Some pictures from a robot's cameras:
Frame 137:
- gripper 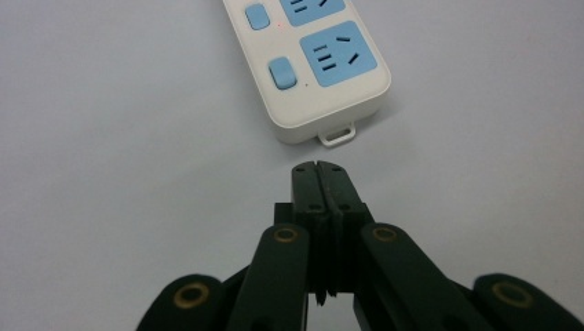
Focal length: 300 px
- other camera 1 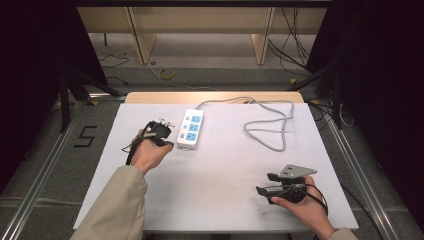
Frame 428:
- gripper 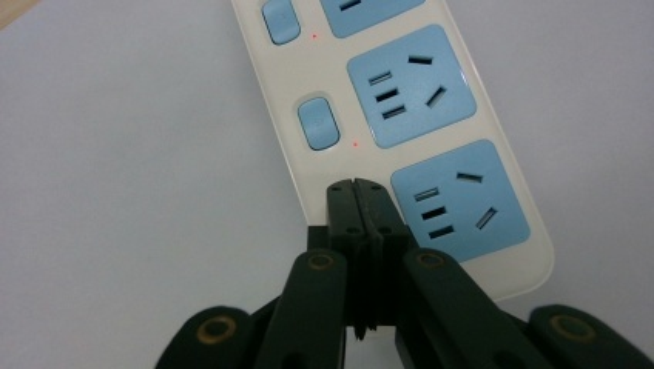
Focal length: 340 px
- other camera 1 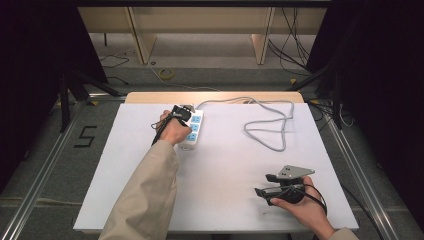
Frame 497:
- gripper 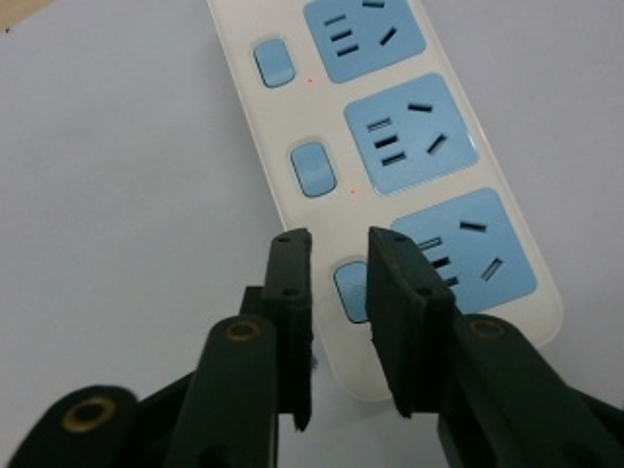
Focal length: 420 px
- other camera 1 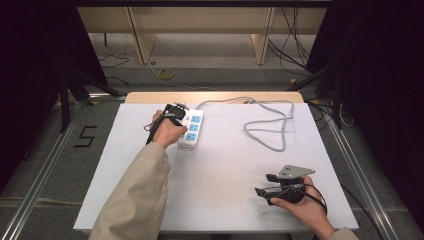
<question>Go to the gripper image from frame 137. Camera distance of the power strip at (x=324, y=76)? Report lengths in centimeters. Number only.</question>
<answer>16.4</answer>
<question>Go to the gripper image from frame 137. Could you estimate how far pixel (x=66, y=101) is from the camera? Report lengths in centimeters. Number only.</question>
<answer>20.3</answer>
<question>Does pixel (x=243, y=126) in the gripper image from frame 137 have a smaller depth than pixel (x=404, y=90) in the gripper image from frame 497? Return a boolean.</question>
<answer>false</answer>
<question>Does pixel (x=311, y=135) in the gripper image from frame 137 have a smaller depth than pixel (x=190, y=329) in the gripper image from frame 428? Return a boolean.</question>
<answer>false</answer>
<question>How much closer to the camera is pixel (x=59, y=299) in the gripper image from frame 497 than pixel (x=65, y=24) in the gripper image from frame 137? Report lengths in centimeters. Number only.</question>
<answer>4.9</answer>
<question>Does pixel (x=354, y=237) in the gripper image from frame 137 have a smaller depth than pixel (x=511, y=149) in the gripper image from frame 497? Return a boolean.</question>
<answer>true</answer>
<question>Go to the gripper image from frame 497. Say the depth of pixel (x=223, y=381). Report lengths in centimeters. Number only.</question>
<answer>6.0</answer>
